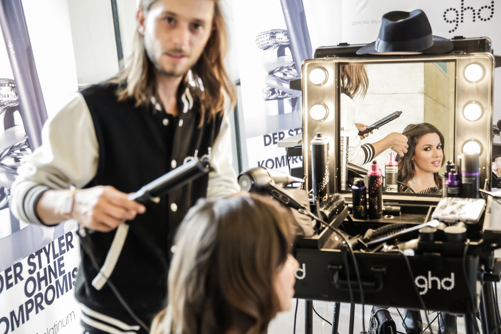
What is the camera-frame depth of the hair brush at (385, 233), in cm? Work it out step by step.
Opposite edges: (363, 238), (407, 224)
Physical span across the view ~ 12.0 cm
Span in the image = sqrt((407 - 363)**2 + (238 - 224)**2) = 46 px
Focal length ~ 480 px
Depth = focal length * physical span / span in the image = 480 * 12.0 / 46 = 125.2 cm
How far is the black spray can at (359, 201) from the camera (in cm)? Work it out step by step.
Opposite edges: (358, 177), (360, 219)
Physical span across the view ~ 11.7 cm
Span in the image = sqrt((360 - 358)**2 + (219 - 177)**2) = 42 px
Depth = focal length * physical span / span in the image = 480 * 11.7 / 42 = 133.7 cm
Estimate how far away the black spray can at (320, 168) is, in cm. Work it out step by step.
Opposite edges: (319, 132), (319, 202)
Physical span across the view ~ 21.0 cm
Span in the image = 202 - 132 = 70 px
Depth = focal length * physical span / span in the image = 480 * 21.0 / 70 = 144.0 cm
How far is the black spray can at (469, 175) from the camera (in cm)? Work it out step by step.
Opposite edges: (469, 153), (471, 198)
Physical span across the view ~ 12.0 cm
Span in the image = sqrt((471 - 469)**2 + (198 - 153)**2) = 45 px
Depth = focal length * physical span / span in the image = 480 * 12.0 / 45 = 128.0 cm
